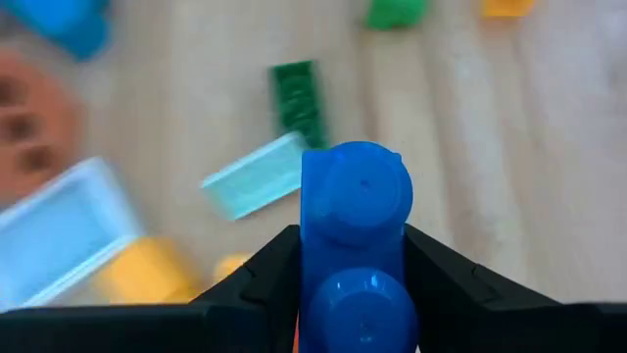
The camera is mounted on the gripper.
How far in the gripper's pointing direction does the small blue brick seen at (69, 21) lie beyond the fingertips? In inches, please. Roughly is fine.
That'd be 5in.
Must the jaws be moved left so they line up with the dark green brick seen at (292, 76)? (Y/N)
Y
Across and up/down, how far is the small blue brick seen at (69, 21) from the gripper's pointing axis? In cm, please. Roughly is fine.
The gripper should go 18cm left and 8cm up.
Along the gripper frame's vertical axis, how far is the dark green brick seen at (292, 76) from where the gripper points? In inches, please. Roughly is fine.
Go 2in up.
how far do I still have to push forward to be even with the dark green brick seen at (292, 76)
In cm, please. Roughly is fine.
About 12cm along the axis.
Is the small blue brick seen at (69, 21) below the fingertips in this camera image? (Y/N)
N.
